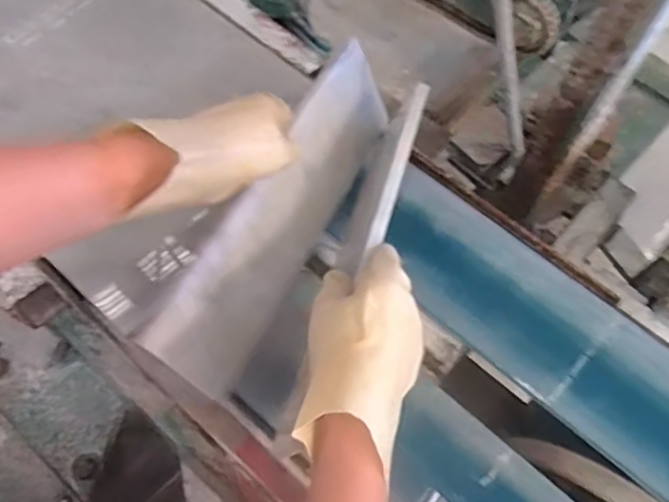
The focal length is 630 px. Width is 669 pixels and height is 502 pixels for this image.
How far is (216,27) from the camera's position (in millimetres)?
706

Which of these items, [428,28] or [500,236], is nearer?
[500,236]

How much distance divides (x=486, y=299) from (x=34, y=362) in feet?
2.057

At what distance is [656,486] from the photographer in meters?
0.498

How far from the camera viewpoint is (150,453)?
29.57 inches

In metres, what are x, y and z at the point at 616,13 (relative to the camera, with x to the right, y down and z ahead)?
(0.214, -0.180, 0.479)

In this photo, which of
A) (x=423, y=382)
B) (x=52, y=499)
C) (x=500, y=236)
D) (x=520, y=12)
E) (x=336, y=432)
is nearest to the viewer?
(x=336, y=432)

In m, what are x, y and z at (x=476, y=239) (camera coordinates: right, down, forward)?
(0.132, -0.011, 0.583)

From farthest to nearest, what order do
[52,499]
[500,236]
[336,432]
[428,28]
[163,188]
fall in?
[428,28] → [52,499] → [500,236] → [163,188] → [336,432]

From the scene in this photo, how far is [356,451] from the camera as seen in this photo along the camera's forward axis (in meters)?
0.322

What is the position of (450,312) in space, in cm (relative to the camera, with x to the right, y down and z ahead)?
(10.1, 5.3, 54.6)

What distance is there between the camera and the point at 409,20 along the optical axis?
1853mm

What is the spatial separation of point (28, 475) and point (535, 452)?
64.4 cm

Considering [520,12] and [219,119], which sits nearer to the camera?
[219,119]

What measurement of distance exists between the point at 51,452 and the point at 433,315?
55.3cm

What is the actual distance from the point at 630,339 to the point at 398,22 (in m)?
1.521

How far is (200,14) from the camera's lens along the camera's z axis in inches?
27.94

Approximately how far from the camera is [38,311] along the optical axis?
23.01 inches

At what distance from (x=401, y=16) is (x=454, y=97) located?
642 mm

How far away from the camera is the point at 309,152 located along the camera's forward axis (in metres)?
0.505

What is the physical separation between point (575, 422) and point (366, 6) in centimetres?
152.5

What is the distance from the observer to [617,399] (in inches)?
20.40

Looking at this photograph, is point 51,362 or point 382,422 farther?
point 51,362
